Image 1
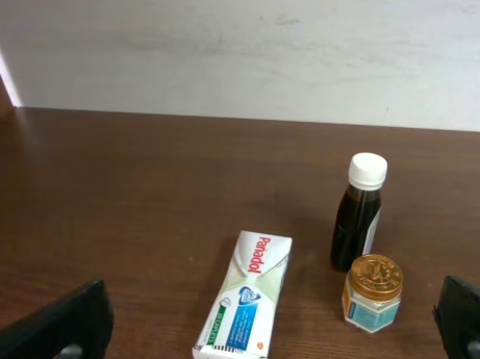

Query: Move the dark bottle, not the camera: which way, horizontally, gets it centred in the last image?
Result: left
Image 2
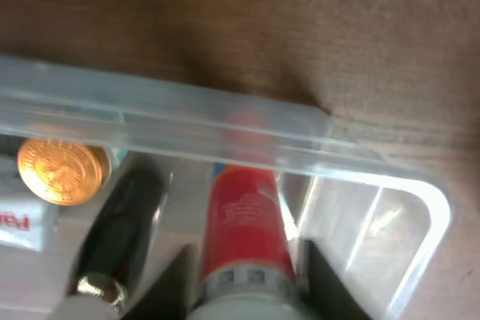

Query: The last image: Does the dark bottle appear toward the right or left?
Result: left
